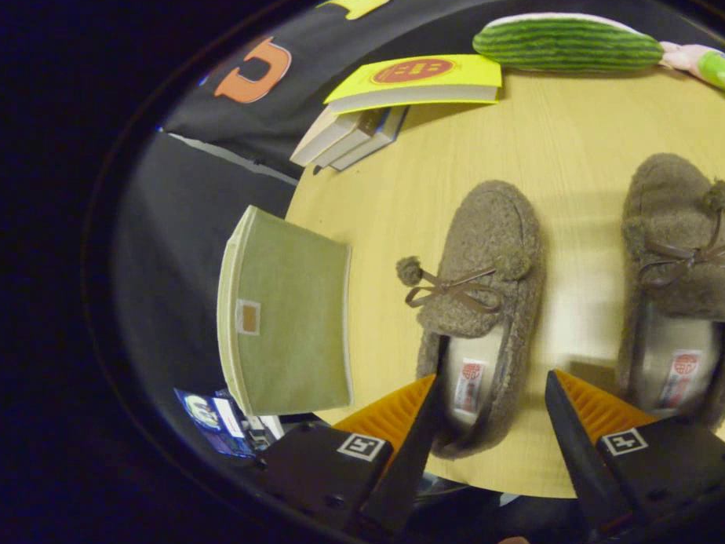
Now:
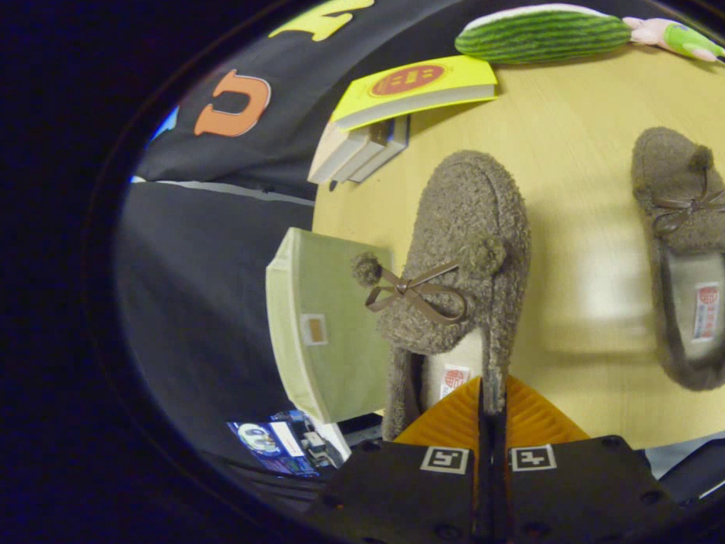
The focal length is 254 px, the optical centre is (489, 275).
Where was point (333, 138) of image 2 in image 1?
[324, 120]
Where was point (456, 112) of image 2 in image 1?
[452, 112]
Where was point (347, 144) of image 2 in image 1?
[334, 128]
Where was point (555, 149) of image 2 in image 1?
[543, 163]
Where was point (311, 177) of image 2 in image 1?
[293, 157]
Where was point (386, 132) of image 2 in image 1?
[377, 122]
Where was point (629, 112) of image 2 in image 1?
[638, 135]
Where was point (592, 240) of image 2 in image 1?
[559, 274]
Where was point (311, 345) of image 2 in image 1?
[241, 333]
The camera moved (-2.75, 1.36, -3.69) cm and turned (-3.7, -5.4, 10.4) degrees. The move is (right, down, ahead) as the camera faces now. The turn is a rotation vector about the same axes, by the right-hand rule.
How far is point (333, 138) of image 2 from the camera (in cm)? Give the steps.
In image 1: (324, 120)
Lens distortion: too large to triangulate
Depth ~ 34.6 cm
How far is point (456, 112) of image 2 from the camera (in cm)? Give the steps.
In image 1: (452, 112)
Lens distortion: too large to triangulate
Depth ~ 35.5 cm
